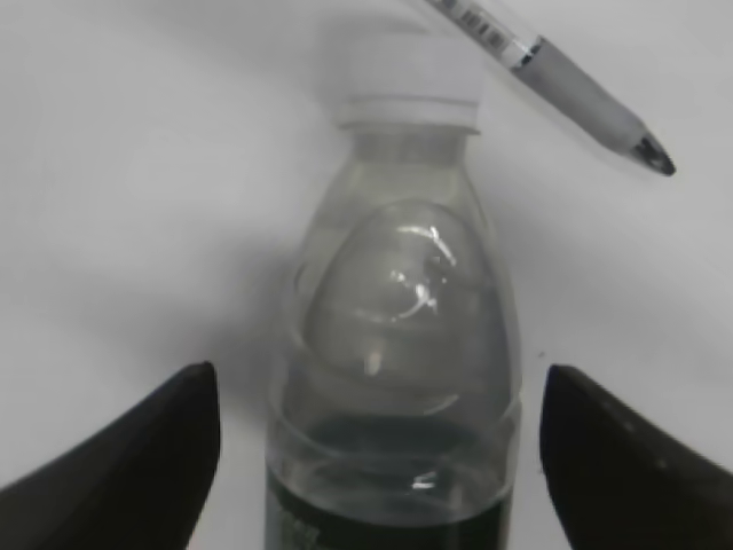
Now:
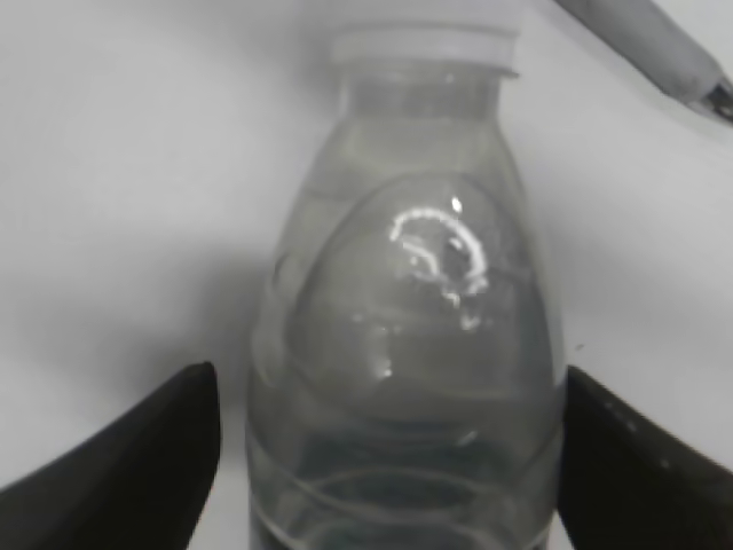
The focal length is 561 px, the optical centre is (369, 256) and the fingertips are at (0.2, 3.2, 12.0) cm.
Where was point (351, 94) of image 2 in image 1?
[355, 144]
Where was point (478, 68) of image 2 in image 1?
[449, 128]
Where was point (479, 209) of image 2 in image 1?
[452, 232]
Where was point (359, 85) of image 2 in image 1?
[361, 137]
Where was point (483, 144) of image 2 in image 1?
[454, 184]
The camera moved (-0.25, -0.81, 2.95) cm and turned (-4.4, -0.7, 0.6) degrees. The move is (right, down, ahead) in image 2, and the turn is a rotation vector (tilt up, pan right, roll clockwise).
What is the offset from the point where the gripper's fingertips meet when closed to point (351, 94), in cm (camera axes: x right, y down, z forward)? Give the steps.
In image 1: (355, 144)
Lens distortion: small
Corrected for the turn = (355, 144) rotated by (4.4, 0.7, -0.6) degrees = (360, 99)
Parallax in x = 360 - 351 = 9 px, too small to triangulate
Depth: about 12.8 cm
Right of the camera = (x - centre x) * depth / focal length = (351 - 369) * 12.8 / 561 = -0.4 cm
Down from the camera = (y - centre y) * depth / focal length = (94 - 256) * 12.8 / 561 = -3.7 cm
From the fingertips = (right, down, depth) - fingertips = (-0.4, -3.7, 12.8) - (0.2, 3.2, 12.0) = (-0.6, -6.9, 0.8) cm
Between the fingers? no
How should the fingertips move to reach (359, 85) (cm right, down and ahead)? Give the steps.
In image 1: (361, 137)
Lens distortion: small
Corrected for the turn = (361, 137) rotated by (4.4, 0.7, -0.6) degrees = (366, 91)
Parallax in x = 366 - 359 = 7 px, too small to triangulate
Depth: about 12.7 cm
Right of the camera = (x - centre x) * depth / focal length = (359 - 369) * 12.7 / 561 = -0.2 cm
Down from the camera = (y - centre y) * depth / focal length = (85 - 256) * 12.7 / 561 = -3.9 cm
From the fingertips = (right, down, depth) - fingertips = (-0.2, -3.9, 12.7) - (0.2, 3.2, 12.0) = (-0.4, -7.1, 0.7) cm
Between the fingers? no
